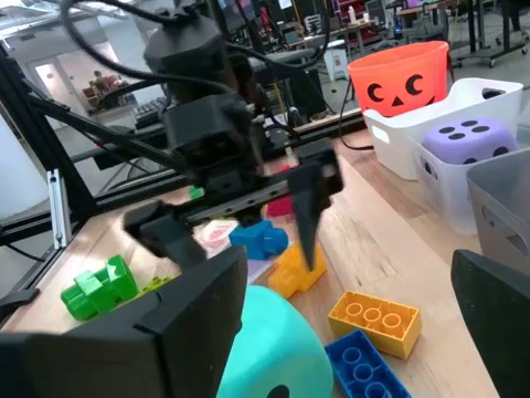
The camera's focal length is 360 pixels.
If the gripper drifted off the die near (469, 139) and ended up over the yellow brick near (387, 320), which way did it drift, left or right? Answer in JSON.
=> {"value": "left"}
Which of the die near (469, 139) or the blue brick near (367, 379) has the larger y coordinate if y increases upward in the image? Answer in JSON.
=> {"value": "the die"}
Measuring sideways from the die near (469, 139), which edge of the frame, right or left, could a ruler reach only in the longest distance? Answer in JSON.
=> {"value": "left"}
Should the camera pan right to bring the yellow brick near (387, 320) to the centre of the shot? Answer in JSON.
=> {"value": "yes"}
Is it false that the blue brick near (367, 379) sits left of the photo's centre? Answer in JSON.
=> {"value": "yes"}
